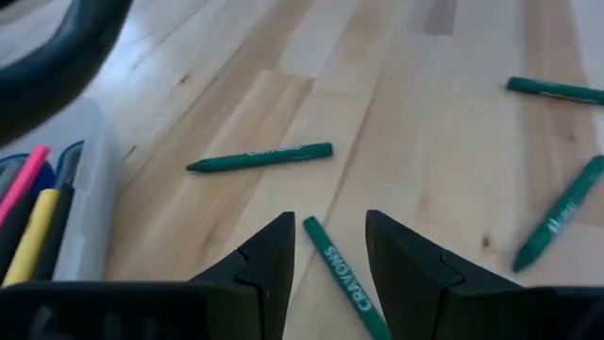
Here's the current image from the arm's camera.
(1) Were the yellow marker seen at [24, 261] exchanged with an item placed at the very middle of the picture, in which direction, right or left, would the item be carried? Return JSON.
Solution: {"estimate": "left"}
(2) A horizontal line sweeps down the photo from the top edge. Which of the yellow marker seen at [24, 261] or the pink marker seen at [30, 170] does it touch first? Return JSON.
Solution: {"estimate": "the pink marker"}
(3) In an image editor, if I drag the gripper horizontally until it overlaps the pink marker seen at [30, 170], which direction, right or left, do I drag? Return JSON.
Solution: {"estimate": "left"}
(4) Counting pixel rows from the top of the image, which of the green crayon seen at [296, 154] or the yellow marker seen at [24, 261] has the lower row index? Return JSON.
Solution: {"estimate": "the green crayon"}
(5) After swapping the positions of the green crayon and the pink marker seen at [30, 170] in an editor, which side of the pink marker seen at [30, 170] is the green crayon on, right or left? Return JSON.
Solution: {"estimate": "left"}
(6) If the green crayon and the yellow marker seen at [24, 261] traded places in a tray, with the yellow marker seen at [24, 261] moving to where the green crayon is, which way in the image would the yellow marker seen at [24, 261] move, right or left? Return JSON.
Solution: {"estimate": "right"}
